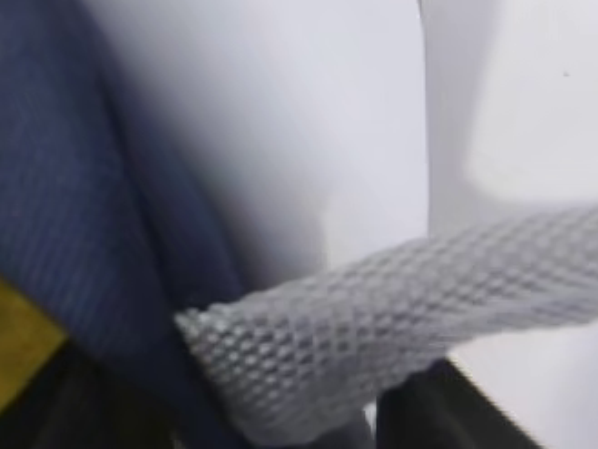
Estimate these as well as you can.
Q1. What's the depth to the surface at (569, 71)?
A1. 238 millimetres

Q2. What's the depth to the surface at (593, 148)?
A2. 239 millimetres

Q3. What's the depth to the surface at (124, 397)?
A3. 114 millimetres

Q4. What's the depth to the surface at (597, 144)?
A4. 239 millimetres

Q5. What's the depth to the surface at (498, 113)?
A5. 243 millimetres

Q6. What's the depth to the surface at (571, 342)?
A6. 247 millimetres

